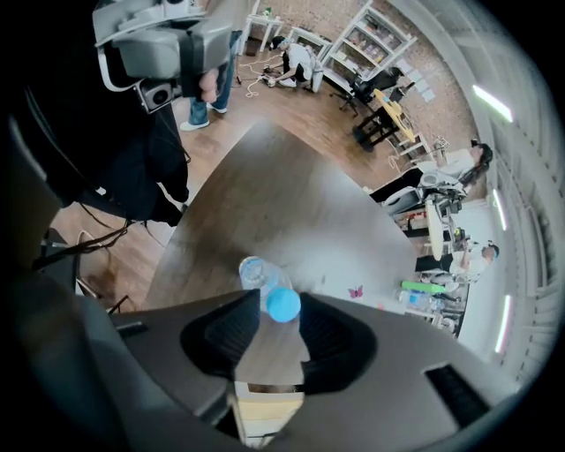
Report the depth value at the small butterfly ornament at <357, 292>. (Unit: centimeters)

35.9

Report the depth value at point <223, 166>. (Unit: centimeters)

34.3

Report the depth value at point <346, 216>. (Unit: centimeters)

48.4

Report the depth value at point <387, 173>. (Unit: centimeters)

228.2

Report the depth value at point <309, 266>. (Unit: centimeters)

40.4

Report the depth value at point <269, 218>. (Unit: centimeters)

37.6

